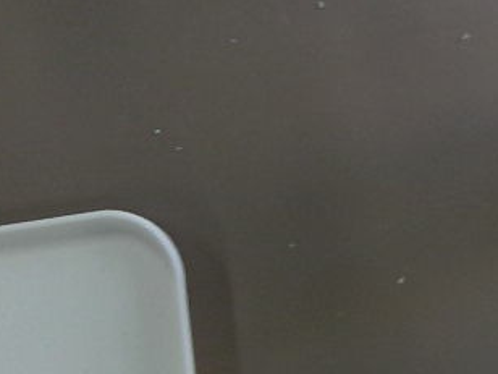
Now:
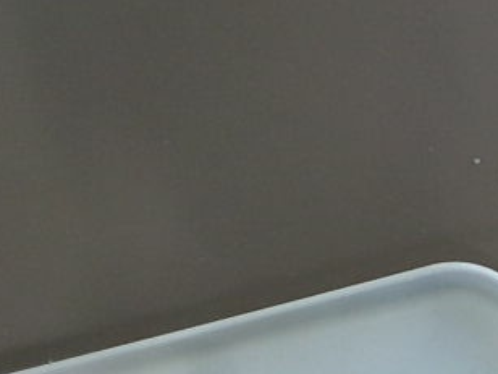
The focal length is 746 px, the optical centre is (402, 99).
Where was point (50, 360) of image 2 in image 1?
out of view
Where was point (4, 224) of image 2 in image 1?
out of view
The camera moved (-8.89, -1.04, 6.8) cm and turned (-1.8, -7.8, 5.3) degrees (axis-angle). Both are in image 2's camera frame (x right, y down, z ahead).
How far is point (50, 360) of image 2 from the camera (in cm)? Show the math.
Match in image 1: out of view, so can't triangulate
Depth by eye ~ 29.6 cm
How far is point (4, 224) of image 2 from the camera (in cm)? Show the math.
Match in image 1: out of view, so can't triangulate
Depth by eye ~ 30.5 cm
